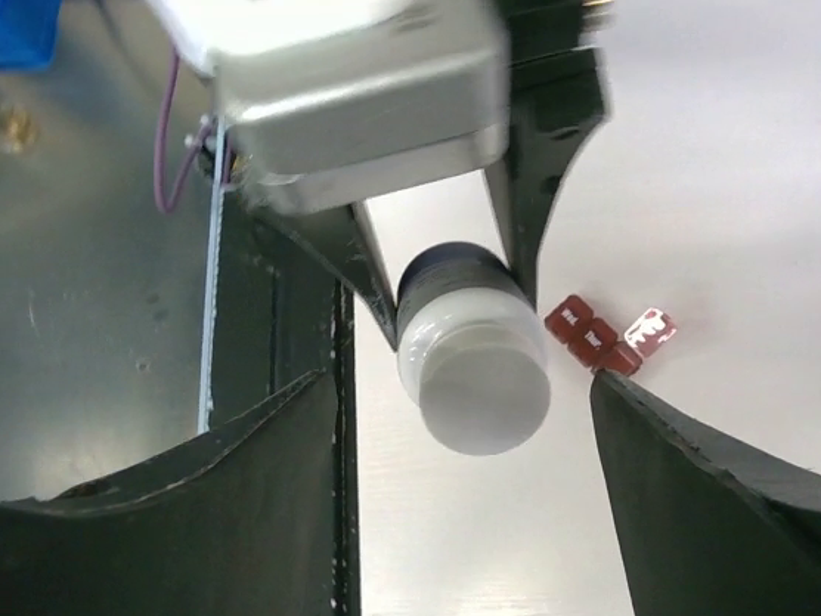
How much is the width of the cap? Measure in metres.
Something like 0.038 metres.
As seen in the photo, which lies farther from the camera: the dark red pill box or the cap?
That's the dark red pill box.
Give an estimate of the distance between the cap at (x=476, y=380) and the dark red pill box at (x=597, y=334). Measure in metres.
Somewhere around 0.347 metres.
